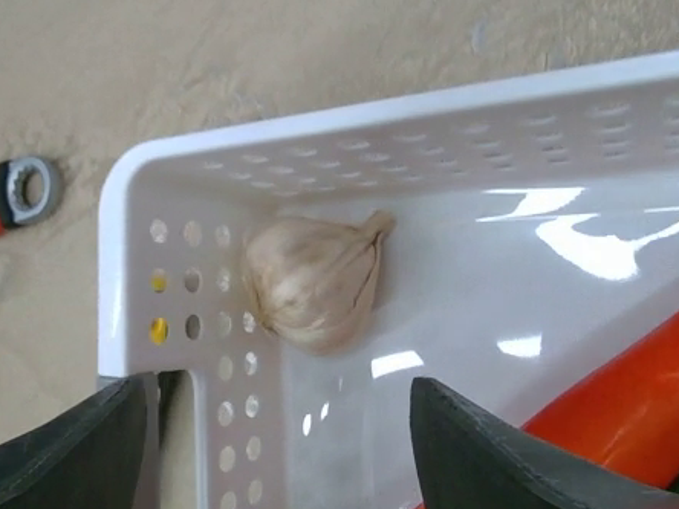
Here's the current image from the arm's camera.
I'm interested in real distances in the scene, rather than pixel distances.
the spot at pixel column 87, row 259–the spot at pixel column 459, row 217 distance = 0.170 m
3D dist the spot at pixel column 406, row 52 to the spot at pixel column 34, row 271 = 0.202 m
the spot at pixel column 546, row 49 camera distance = 0.220 m
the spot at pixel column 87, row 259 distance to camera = 0.295 m
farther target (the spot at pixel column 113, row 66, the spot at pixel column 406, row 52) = the spot at pixel column 113, row 66
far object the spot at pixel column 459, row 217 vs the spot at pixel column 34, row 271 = the spot at pixel column 34, row 271
